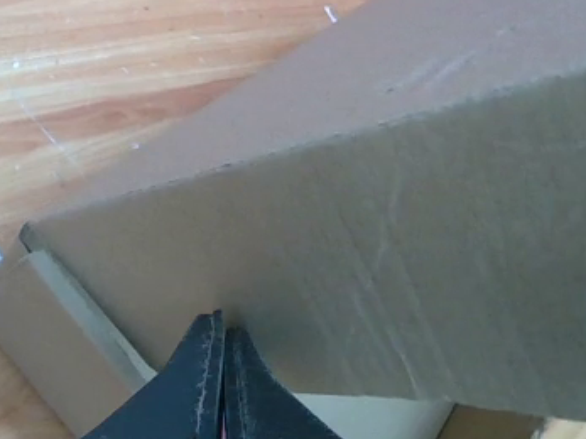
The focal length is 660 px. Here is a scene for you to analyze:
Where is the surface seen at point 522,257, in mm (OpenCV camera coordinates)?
(31, 5, 94)

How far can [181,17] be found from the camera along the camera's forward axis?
32.0 cm

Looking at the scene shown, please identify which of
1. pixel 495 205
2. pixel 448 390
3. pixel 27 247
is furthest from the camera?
pixel 27 247

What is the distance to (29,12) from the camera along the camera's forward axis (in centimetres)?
26.7

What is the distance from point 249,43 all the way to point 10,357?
205mm

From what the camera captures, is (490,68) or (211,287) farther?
(211,287)

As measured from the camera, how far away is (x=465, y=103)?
0.294 feet

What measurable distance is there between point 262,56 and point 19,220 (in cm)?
16.4

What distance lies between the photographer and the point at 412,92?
0.106m

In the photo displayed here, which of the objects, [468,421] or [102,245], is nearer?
[102,245]

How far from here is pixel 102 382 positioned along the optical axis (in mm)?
173

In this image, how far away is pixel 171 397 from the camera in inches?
3.76

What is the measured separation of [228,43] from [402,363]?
0.250 m

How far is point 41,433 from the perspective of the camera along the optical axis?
0.209 m

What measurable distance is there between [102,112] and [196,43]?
0.071 metres

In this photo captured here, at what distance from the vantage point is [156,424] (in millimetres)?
85

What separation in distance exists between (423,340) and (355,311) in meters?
0.013

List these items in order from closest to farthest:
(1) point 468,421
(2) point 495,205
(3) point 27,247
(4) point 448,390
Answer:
(2) point 495,205 → (4) point 448,390 → (3) point 27,247 → (1) point 468,421

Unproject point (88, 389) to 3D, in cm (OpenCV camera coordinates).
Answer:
(-5.8, 4.8, 18.1)

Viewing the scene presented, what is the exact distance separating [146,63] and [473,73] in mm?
222

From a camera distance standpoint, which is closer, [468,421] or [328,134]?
[328,134]

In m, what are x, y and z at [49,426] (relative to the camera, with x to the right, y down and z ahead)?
(-0.082, 0.070, 0.212)

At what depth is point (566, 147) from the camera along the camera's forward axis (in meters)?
0.084
